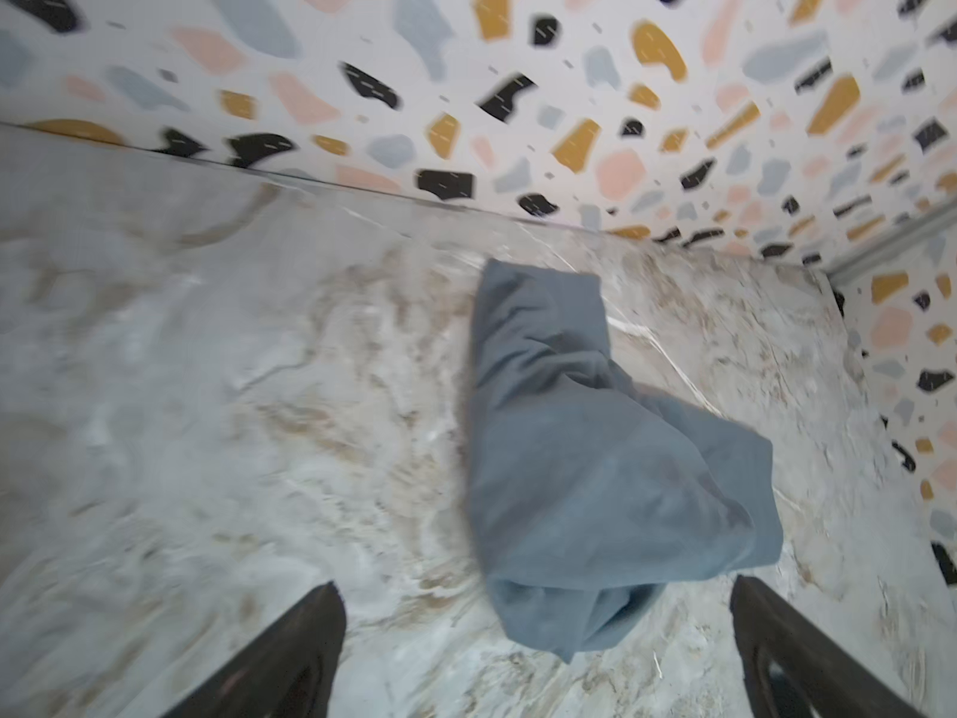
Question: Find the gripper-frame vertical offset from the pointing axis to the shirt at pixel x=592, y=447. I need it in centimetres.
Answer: 7.5 cm down

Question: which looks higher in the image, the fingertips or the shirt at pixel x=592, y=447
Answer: The shirt at pixel x=592, y=447

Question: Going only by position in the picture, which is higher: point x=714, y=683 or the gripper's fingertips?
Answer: The gripper's fingertips

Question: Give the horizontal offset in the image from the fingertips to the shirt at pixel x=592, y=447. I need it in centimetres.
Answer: 3.9 cm right

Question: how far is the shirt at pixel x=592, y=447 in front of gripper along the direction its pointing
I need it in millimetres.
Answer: About 162 mm

